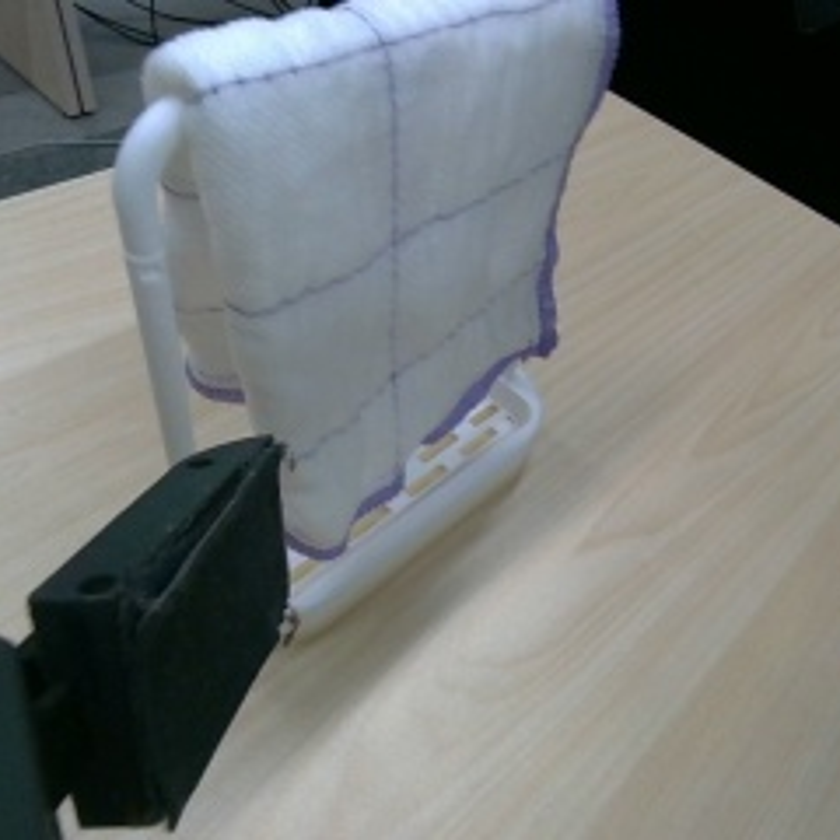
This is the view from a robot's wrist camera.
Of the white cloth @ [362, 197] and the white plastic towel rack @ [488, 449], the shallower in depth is the white cloth.
